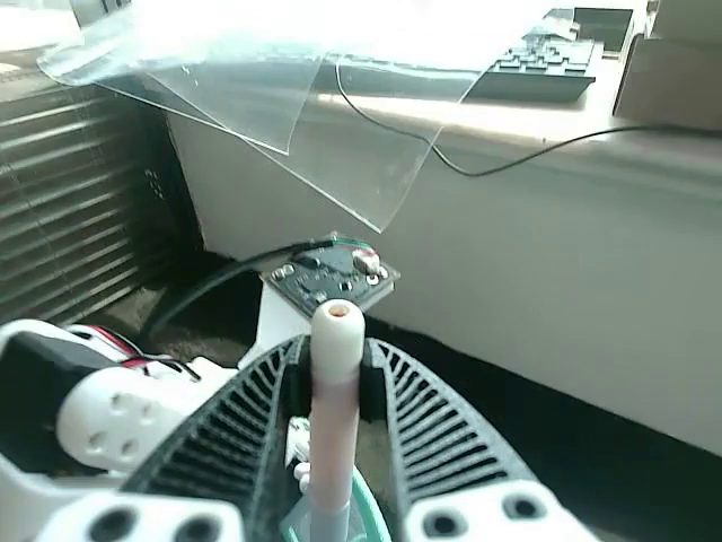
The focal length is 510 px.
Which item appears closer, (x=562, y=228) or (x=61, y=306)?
(x=562, y=228)

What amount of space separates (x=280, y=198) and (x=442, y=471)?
541 millimetres

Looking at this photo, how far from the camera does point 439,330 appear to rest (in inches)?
21.74

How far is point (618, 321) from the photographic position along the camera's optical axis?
1.379 ft

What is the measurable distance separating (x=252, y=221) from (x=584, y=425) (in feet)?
1.481

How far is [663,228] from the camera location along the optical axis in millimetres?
360

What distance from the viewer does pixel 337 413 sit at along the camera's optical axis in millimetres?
125

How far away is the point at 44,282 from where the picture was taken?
634 mm

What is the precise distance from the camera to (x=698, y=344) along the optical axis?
0.391m

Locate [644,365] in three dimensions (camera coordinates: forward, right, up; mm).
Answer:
(429, 228, -79)

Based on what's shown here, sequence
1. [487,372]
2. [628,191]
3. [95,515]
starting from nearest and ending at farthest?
[95,515], [628,191], [487,372]

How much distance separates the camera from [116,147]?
672 mm

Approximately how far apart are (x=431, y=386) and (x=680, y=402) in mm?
409

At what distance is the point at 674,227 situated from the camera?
356 millimetres

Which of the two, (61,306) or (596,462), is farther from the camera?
(61,306)

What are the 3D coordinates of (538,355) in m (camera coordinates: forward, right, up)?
(0.487, 0.158, -0.080)

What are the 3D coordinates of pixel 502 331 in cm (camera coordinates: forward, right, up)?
(49.9, 12.7, -5.9)

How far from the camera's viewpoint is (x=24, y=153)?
588 mm

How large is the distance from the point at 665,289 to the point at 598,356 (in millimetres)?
93

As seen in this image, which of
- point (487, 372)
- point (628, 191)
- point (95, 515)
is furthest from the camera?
point (487, 372)

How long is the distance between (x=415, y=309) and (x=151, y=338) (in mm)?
308

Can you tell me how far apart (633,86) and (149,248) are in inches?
25.32
